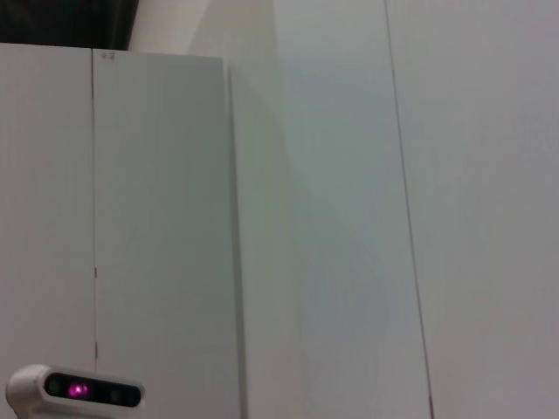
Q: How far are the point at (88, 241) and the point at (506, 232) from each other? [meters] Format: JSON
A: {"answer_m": 1.04}
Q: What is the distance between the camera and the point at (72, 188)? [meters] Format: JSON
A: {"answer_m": 1.32}
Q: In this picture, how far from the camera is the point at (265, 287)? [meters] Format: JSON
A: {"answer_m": 1.22}
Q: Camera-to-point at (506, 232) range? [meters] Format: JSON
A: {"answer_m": 0.57}
